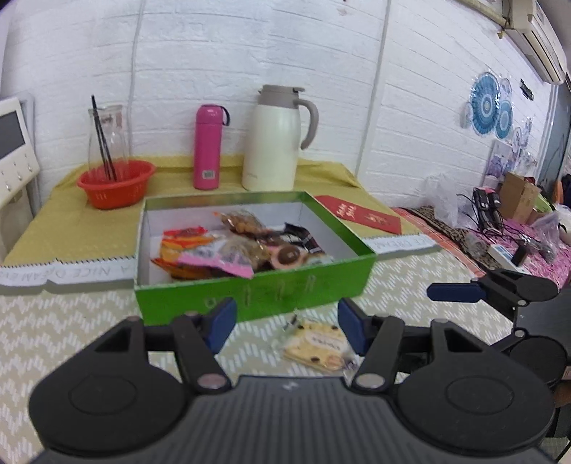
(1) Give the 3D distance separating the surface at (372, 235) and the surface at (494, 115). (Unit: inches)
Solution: Close to 44.3 in.
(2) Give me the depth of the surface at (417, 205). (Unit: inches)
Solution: The camera is 40.6 in from the surface at (417, 205).
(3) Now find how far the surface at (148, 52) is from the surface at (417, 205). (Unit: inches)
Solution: Close to 42.7 in.
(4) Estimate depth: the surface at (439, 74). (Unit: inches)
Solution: It's roughly 29.4 in from the lens.
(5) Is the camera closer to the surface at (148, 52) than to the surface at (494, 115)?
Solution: Yep
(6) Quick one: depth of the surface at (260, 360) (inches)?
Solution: 9.9 in from the camera.
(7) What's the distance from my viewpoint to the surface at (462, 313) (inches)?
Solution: Estimated at 13.4 in.
